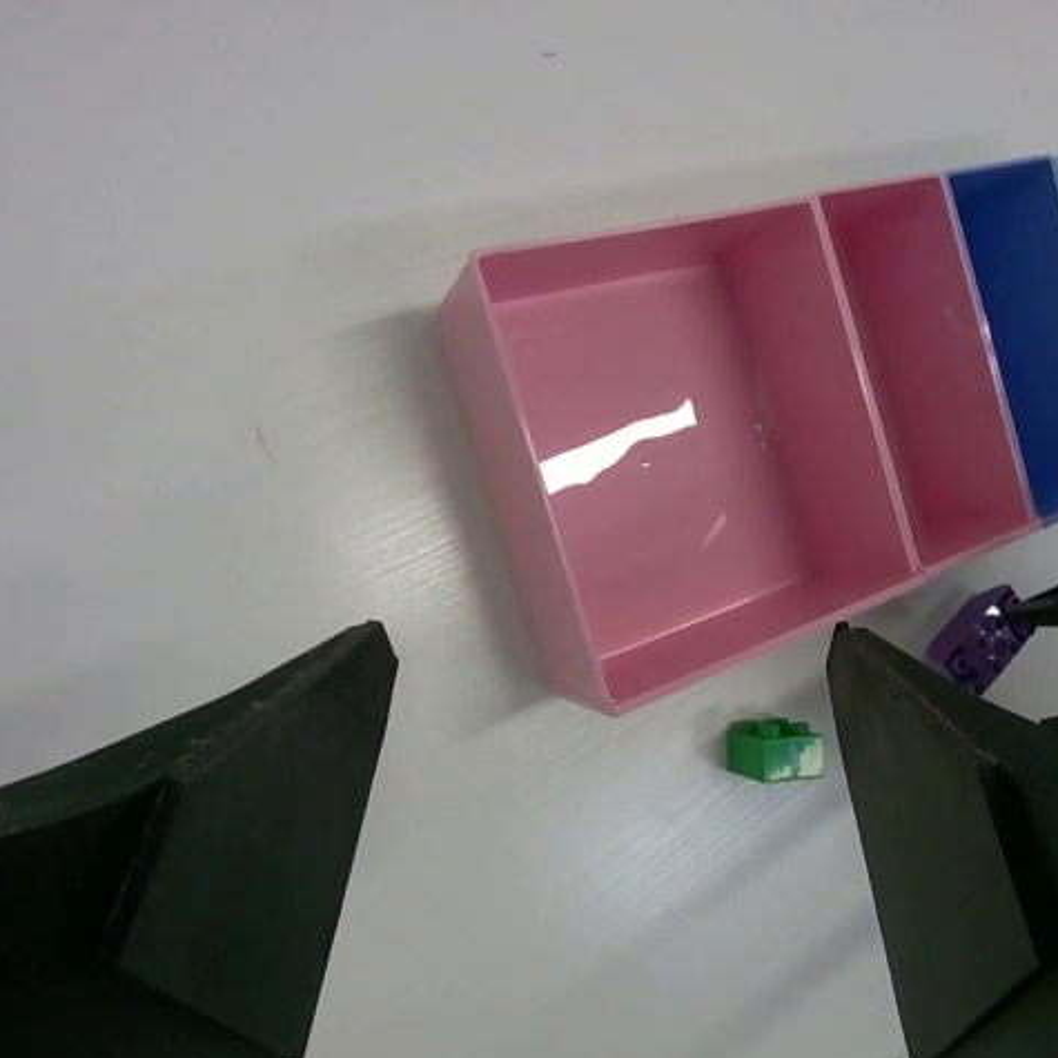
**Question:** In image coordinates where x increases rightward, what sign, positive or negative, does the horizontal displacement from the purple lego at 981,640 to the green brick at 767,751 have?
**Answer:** Negative

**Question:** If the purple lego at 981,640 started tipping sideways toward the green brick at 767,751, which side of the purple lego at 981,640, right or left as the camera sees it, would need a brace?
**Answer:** Left

